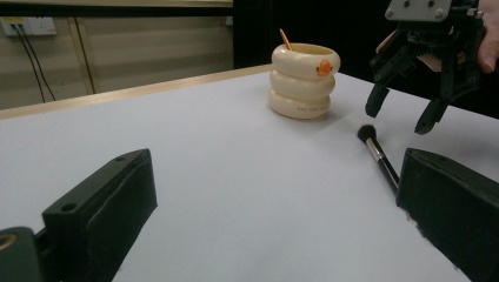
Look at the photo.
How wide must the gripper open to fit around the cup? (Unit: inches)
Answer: 3.8 inches.
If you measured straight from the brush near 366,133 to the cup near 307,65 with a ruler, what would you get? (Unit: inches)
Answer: 4.8 inches.
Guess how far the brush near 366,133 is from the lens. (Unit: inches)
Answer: 13.6 inches.
